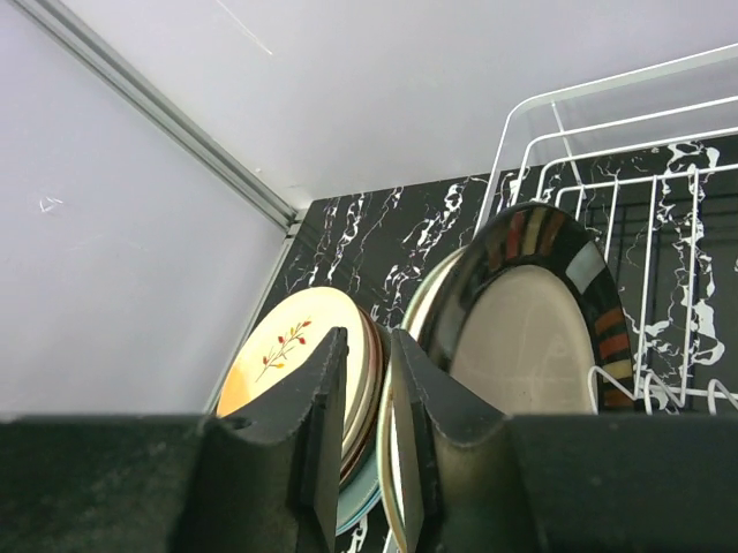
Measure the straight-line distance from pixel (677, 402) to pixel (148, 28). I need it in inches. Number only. 24.4
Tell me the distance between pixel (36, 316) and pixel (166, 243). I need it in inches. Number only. 7.1
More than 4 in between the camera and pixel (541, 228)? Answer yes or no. Yes.
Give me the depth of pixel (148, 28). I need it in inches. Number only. 19.8
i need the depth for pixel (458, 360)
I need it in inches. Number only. 8.1
